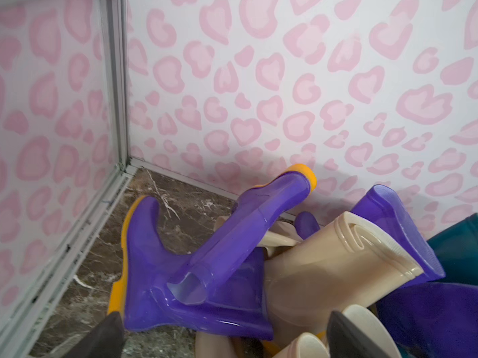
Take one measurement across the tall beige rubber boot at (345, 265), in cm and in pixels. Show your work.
Physical size ≈ 22.6 cm
Endpoints: (268, 313), (391, 237)
Size in pixels = sqrt((391 - 268)^2 + (313 - 237)^2) = 145 px
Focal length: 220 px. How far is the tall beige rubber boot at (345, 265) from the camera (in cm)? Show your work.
Depth = focal length * physical size / size in pixels = 220 * 22.6 / 145 = 34.3 cm
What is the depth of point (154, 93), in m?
0.507
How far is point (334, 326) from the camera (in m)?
0.088
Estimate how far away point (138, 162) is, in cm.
63.9
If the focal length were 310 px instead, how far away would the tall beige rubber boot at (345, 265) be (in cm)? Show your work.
Depth = focal length * physical size / size in pixels = 310 * 22.6 / 145 = 48.3 cm
